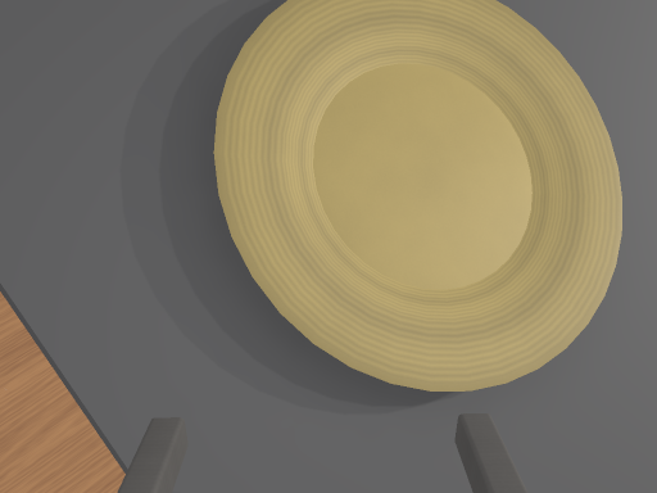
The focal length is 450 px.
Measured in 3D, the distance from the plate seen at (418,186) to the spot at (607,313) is 11.7 cm.
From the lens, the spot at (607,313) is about 22.6 cm away.
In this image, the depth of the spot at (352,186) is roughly 20.2 cm.
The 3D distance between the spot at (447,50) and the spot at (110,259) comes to 18.4 cm.
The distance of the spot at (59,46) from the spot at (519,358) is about 23.2 cm.
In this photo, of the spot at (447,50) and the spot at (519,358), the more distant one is the spot at (447,50).
